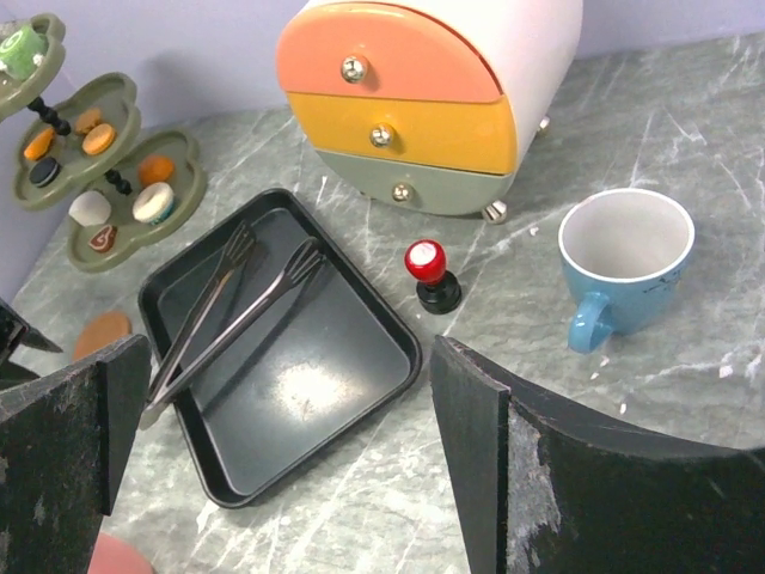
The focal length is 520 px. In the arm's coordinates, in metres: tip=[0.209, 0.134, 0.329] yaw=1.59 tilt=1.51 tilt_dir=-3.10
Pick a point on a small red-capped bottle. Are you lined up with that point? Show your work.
Small red-capped bottle: at (438, 289)
Going straight down, the gripper lands at: (472, 546)
Gap right in the image ≈ 0.013 m (measured parallel to the ground, though from here the point appears left of the landing spot)
Gap up in the image ≈ 0.212 m
Image right, in the arm's axes = (cos(yaw), sin(yaw)) = (cos(1.59), sin(1.59)) = (-0.019, 1.000)
Image up, in the arm's axes = (-sin(yaw), cos(yaw)) = (-1.000, -0.019)
Move = gap right × image right + gap up × image up = 0.013 × (-0.019, 1.000) + 0.212 × (-1.000, -0.019) = (-0.212, 0.009) m
New position = tip + move = (0.209, 0.134) + (-0.212, 0.009) = (-0.003, 0.143) m
Length of the move = √((-0.212)² + 0.009²) = 0.212 m
Lined up (within 0.02 m)? 0.212 ≥ 0.02, so no
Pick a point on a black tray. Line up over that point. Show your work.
Black tray: at (325, 359)
Going straight down, the gripper lands at: (472, 546)
Gap right in the image ≈ -0.114 m
Gap up in the image ≈ 0.181 m
Image right, in the arm's axes = (cos(yaw), sin(yaw)) = (cos(1.59), sin(1.59)) = (-0.019, 1.000)
Image up, in the arm's axes = (-sin(yaw), cos(yaw)) = (-1.000, -0.019)
Move = gap right × image right + gap up × image up = -0.114 × (-0.019, 1.000) + 0.181 × (-1.000, -0.019) = (-0.179, -0.117) m
New position = tip + move = (0.209, 0.134) + (-0.179, -0.117) = (0.030, 0.017) m
Length of the move = √((-0.179)² + (-0.117)²) = 0.214 m
Lined up before the move (within 0.02 m)? 0.214 ≥ 0.02, so no
